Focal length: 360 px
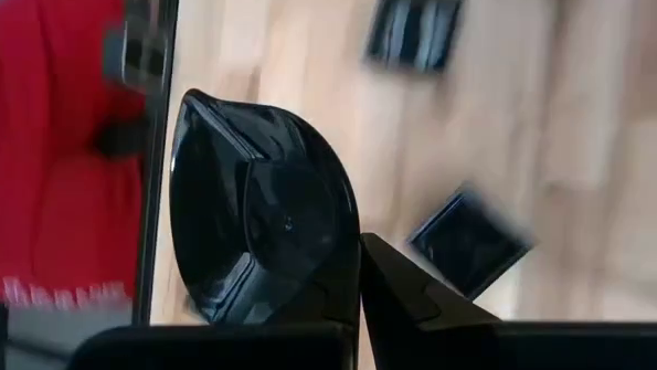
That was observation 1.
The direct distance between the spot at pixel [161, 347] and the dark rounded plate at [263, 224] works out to 0.093 meters.
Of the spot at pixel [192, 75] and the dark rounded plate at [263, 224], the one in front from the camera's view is the dark rounded plate at [263, 224].
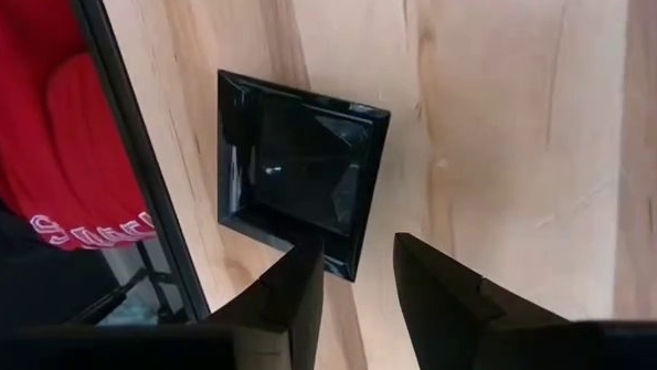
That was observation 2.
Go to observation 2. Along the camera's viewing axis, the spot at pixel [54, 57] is 0.399 meters out.
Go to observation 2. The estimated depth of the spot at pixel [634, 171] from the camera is 0.093 meters.
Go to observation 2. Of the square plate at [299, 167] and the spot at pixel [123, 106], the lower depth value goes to the square plate at [299, 167].
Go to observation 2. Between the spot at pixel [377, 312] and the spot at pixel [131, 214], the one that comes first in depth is the spot at pixel [377, 312].
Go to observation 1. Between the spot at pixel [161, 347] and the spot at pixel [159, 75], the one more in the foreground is the spot at pixel [161, 347].
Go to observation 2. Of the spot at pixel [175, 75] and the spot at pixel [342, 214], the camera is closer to the spot at pixel [342, 214].
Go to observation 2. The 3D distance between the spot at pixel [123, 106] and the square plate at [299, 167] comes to 0.106 meters.
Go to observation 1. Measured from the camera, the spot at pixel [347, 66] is 0.290 meters away.
